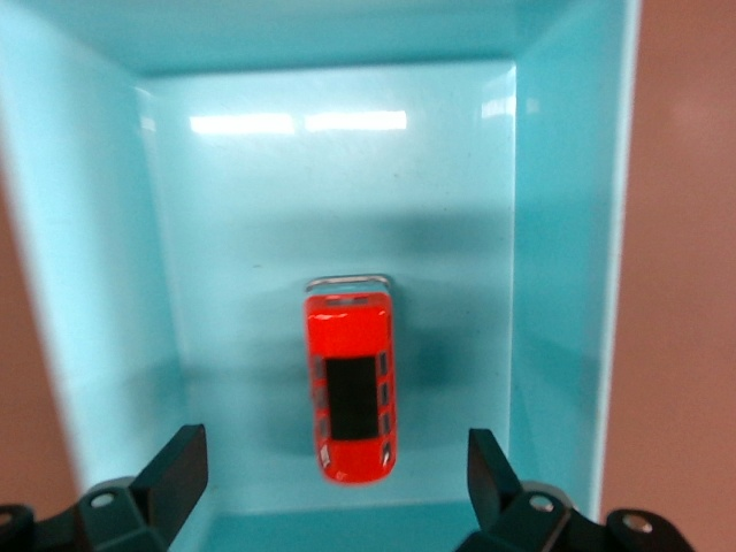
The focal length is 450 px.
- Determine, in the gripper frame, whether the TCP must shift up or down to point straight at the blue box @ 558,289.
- up
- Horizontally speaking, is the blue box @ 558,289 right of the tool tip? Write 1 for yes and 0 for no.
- 1
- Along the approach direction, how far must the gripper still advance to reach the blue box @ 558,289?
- 74 mm
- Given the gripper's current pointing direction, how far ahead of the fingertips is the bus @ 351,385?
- 75 mm
